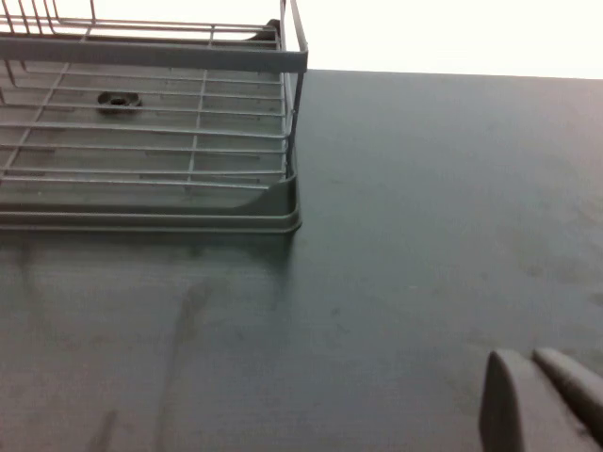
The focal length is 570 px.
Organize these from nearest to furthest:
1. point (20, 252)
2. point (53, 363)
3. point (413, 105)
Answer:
point (53, 363), point (20, 252), point (413, 105)

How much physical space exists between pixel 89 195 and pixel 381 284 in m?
0.220

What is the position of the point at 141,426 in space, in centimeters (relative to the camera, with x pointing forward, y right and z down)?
(29.7, -8.1, 9.7)

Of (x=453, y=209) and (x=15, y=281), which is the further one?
(x=453, y=209)

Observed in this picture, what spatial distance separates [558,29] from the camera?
0.671 m

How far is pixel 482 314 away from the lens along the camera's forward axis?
0.380m

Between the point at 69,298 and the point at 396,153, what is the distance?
11.95 inches

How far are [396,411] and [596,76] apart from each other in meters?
0.566

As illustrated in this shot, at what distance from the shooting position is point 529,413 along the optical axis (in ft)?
0.295

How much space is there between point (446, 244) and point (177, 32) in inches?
15.67

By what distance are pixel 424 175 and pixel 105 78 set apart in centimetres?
31.8

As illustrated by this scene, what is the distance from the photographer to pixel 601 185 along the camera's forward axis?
510 mm

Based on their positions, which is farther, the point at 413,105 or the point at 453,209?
the point at 413,105

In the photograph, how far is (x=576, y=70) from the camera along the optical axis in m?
0.689

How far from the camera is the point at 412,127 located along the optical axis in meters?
0.556

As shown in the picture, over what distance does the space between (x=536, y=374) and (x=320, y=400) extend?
0.748 feet

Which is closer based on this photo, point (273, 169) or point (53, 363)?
point (53, 363)

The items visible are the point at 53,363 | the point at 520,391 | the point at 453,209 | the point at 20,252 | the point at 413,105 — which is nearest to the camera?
the point at 520,391

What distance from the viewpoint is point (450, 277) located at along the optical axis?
1.322 feet

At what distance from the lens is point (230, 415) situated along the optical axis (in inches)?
12.05

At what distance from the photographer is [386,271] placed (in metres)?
0.402

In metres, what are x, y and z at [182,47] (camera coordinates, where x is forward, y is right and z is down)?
(0.327, -0.066, -0.109)

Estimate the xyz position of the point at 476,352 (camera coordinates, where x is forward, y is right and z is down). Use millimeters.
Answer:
(355, 109, 70)
